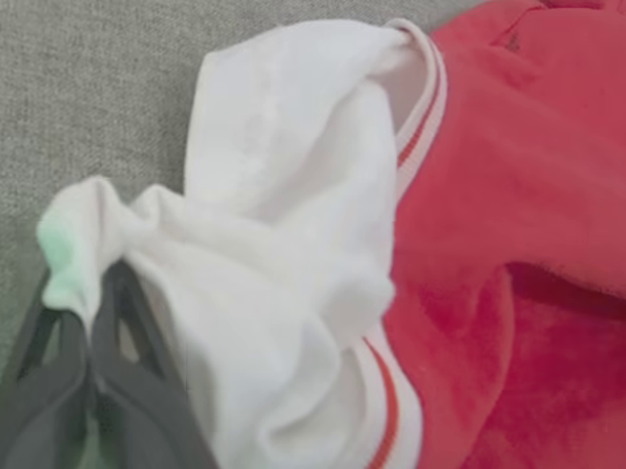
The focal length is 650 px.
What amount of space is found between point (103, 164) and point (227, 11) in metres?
0.061

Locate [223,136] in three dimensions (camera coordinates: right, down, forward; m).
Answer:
(-0.017, -0.019, 0.130)

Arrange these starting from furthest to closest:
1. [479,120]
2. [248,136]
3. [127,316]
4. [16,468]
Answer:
[479,120] → [248,136] → [127,316] → [16,468]

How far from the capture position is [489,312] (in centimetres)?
16.1

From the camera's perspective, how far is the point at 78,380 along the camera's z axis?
0.073m

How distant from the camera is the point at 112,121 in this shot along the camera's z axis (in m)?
0.131

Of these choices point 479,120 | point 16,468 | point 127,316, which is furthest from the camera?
point 479,120

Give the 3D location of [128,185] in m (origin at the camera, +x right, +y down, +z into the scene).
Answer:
(-0.036, -0.010, 0.128)

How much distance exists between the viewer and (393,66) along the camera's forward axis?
160 millimetres

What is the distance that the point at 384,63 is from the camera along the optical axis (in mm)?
158

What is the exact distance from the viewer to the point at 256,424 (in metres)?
0.098

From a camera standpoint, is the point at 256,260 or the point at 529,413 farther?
the point at 529,413

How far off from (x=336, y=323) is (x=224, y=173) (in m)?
0.035

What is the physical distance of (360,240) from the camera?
124 mm

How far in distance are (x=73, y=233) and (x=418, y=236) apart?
0.092 m

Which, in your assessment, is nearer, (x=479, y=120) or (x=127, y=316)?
(x=127, y=316)

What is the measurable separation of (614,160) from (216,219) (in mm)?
160

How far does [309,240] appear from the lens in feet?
0.385

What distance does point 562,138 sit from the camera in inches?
8.31

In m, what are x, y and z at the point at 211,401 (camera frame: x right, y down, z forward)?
(-0.014, 0.024, 0.094)

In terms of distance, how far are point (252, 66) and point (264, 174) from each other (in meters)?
0.026
